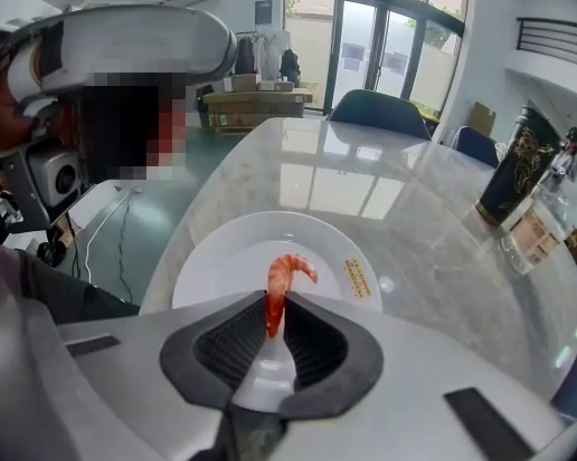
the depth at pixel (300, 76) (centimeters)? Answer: Depth: 240.1 centimeters.
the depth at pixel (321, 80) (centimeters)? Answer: Depth: 254.9 centimeters.
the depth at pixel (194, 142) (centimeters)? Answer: Depth: 221.3 centimeters.
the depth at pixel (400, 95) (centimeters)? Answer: Depth: 246.7 centimeters.
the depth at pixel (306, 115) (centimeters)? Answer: Depth: 296.7 centimeters.
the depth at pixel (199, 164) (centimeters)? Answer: Depth: 185.1 centimeters.
